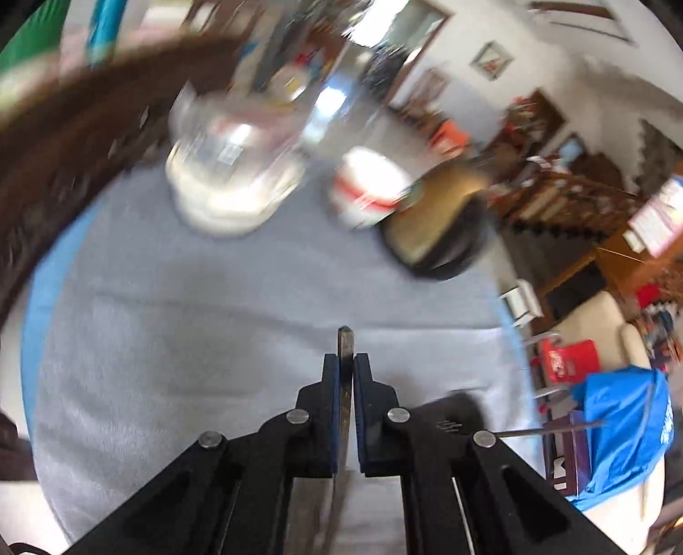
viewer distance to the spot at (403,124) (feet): 12.1
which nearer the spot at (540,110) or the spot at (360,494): spot at (360,494)
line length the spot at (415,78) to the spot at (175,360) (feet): 15.5
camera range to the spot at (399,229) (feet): 1.6
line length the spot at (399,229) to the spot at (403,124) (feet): 13.1
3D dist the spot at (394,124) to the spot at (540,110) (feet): 9.5
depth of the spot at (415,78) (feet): 11.3
